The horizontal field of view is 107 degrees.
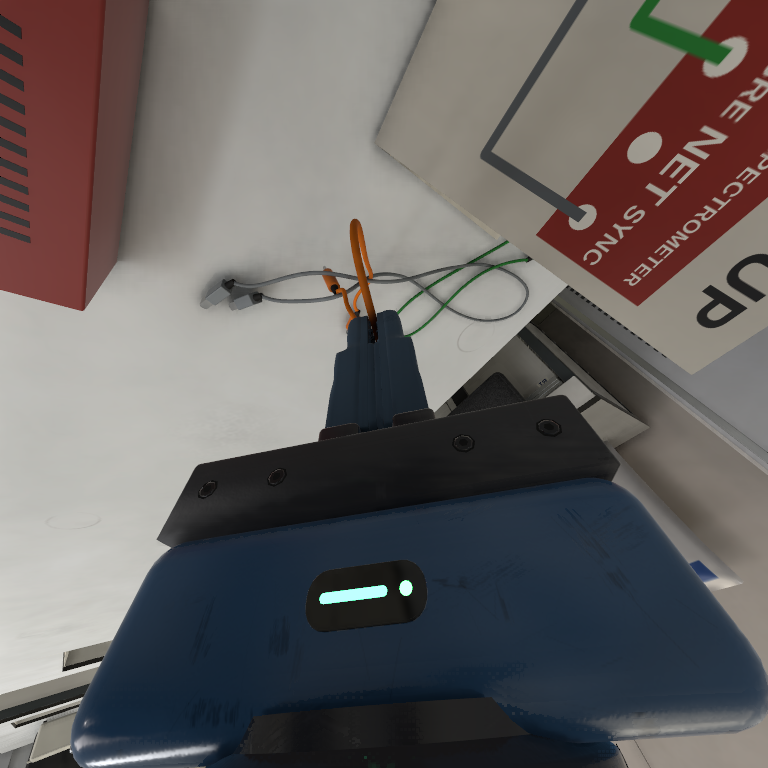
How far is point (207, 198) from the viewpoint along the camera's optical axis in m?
0.25

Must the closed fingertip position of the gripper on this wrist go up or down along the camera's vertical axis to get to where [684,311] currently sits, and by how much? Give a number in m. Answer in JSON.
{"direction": "up", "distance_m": 0.019}

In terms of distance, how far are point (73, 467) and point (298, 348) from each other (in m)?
0.39

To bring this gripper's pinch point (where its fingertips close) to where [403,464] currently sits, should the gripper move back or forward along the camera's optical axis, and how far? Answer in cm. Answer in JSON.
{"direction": "back", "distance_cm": 9.1}

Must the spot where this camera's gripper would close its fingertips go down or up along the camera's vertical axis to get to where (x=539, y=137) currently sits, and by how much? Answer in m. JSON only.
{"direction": "up", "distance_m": 0.141}

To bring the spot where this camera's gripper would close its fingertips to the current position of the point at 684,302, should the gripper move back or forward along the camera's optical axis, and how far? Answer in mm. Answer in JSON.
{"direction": "forward", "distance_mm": 19}

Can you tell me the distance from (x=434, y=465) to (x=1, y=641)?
5.085 ft

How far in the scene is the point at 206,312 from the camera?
32.3 centimetres

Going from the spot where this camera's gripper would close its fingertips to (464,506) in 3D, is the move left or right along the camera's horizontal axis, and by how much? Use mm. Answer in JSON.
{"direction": "right", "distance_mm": 17}

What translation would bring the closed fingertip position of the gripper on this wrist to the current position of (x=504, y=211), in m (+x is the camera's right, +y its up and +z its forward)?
(0.092, 0.103, 0.059)

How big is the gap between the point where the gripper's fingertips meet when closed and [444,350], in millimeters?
361

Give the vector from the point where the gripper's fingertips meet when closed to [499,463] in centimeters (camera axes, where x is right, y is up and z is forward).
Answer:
(2.6, -4.1, -9.6)

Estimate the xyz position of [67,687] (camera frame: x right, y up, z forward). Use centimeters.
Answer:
(-219.8, -210.8, 196.9)

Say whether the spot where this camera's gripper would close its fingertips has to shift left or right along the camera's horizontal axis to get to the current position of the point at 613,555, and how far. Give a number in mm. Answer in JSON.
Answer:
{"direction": "right", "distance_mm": 36}

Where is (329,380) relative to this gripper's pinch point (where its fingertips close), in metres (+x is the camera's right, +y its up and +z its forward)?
(-0.086, -0.019, 0.310)

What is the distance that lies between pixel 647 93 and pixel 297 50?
0.23 m

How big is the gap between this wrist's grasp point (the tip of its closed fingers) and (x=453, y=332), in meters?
0.34

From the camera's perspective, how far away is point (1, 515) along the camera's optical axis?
0.46m

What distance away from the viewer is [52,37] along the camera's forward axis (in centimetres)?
12.8

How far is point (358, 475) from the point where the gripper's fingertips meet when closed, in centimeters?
10.1
